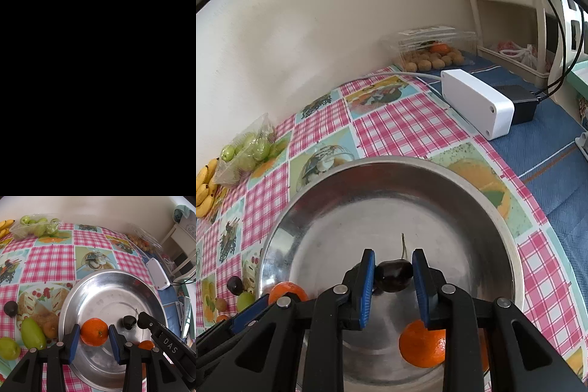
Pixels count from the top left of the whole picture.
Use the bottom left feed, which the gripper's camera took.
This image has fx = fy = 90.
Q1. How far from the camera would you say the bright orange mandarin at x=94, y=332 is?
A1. about 4.1 in

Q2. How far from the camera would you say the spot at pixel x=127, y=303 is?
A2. about 7.9 in

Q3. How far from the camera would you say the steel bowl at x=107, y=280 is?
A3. about 7.4 in

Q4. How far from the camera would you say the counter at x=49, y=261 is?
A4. about 7.4 in

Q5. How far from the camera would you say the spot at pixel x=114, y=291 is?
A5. about 7.9 in

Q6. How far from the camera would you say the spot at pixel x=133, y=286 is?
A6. about 8.3 in

